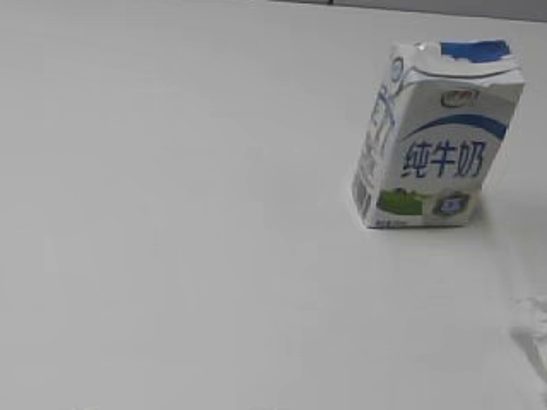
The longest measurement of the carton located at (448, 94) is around 0.11 m.
